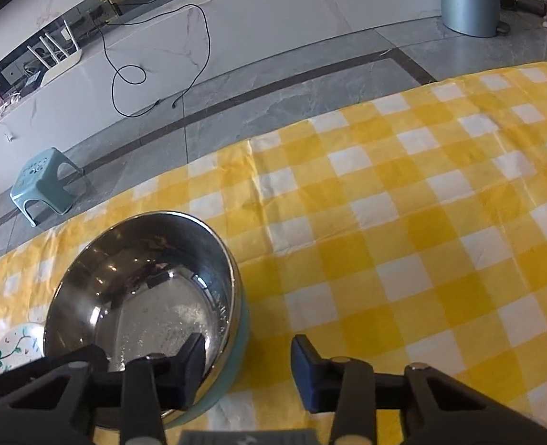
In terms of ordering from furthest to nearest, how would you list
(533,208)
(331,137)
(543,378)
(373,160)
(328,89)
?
(328,89) > (331,137) > (373,160) > (533,208) > (543,378)

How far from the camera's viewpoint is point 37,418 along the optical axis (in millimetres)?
51

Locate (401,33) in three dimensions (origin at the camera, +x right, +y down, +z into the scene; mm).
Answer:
(490, -720, 1159)

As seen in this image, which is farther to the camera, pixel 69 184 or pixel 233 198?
pixel 69 184

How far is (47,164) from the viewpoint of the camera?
0.995 meters

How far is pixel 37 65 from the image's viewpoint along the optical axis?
1.170m

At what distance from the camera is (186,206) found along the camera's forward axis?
0.303 meters

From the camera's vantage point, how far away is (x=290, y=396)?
18.9 cm

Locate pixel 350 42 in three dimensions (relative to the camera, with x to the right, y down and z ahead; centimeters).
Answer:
(28.9, -66.8, 118.9)

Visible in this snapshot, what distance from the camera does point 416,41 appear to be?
43.56 inches

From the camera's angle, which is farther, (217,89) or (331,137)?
(217,89)

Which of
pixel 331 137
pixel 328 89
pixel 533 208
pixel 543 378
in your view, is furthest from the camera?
pixel 328 89

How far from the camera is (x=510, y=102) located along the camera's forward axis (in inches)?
11.02

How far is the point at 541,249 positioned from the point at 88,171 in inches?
50.76

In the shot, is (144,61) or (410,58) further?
(144,61)

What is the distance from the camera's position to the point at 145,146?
112.2cm

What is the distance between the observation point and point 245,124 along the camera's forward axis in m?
1.035

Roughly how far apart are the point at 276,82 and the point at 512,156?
0.998 metres

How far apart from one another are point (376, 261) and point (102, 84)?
127.3 centimetres

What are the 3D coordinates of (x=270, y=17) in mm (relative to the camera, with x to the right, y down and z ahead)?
(0, -731, 1129)

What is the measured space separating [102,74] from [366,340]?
129.7 cm

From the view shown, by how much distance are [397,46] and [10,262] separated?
50.02 inches

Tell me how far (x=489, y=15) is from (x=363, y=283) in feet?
4.407
